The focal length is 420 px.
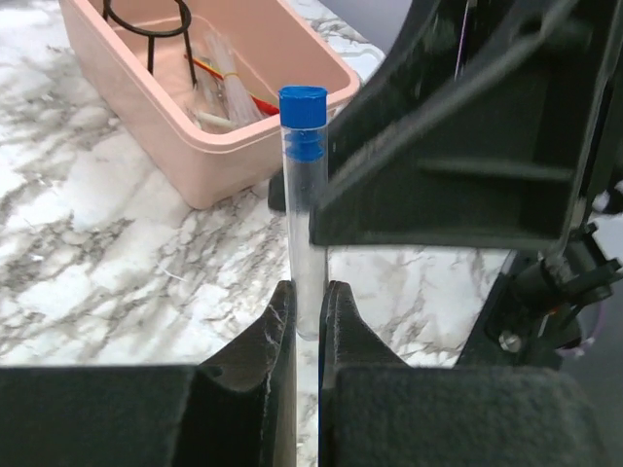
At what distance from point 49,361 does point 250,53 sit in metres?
0.418

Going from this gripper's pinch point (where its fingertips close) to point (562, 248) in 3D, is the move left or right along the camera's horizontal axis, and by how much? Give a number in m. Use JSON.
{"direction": "right", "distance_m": 0.077}

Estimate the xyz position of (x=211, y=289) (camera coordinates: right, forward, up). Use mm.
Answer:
(-103, 442, -58)

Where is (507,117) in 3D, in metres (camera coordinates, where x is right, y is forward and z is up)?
(0.059, 0.122, 0.035)

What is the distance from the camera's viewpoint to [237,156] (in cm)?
40.4

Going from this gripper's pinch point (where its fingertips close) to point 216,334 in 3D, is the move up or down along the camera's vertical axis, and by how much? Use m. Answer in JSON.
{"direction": "down", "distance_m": 0.079}

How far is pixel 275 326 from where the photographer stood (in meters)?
0.100

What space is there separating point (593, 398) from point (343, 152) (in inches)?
22.34

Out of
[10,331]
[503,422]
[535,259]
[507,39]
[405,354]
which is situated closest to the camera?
[503,422]

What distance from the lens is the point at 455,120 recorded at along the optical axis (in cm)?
11.6

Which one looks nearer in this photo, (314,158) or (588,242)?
(314,158)

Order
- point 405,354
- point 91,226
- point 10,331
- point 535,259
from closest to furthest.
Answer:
1. point 10,331
2. point 91,226
3. point 405,354
4. point 535,259

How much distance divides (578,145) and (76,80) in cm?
56.4

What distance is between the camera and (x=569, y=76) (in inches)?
4.64

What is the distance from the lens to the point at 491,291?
0.562 metres

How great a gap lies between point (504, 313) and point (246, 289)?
0.337 meters

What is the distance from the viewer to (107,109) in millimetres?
514

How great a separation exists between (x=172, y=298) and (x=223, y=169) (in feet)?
0.448

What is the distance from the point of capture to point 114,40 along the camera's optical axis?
14.78 inches

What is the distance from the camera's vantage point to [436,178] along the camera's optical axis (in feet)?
0.395

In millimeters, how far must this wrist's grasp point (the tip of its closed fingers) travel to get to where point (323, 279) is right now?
17

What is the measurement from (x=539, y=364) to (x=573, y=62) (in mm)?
507

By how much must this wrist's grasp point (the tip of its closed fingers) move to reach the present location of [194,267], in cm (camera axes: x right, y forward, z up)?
(-12.4, 29.9, -1.5)

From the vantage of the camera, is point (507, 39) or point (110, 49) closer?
point (507, 39)

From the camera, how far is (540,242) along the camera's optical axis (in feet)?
0.415

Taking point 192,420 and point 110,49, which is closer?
point 192,420

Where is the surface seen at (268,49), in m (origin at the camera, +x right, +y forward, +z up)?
(-0.053, 0.530, 0.230)
